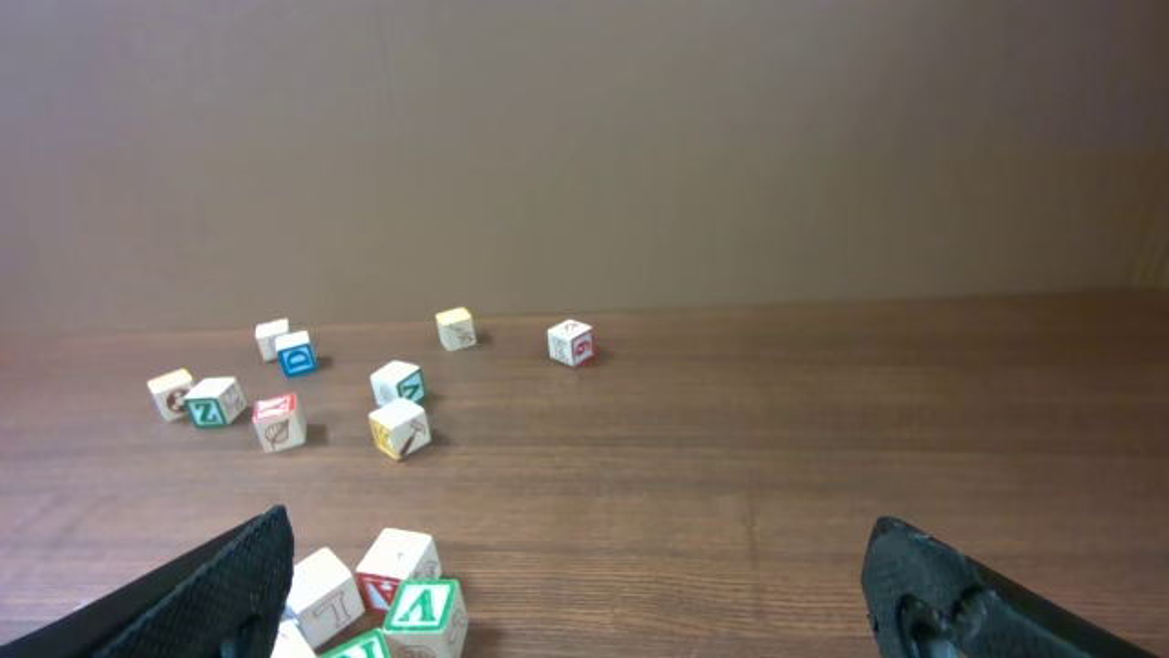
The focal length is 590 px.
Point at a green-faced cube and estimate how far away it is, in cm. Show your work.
Location: (424, 629)
Edge pixels: (386, 618), (468, 618)
Apparent span = 468 - 386 = 82 px
Actual span ≈ 3.9 cm
Distance = focal length * actual span / apparent span = 590 * 3.9 / 82 = 28.1 cm
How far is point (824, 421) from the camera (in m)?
0.425
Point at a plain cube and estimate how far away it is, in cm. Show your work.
Location: (399, 426)
Edge pixels: (374, 442), (424, 414)
Apparent span = sqrt((424 - 374)^2 + (442 - 414)^2) = 57 px
Actual span ≈ 4.3 cm
Distance = focal length * actual span / apparent span = 590 * 4.3 / 57 = 44.5 cm
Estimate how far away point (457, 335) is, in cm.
57.8
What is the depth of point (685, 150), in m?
0.562
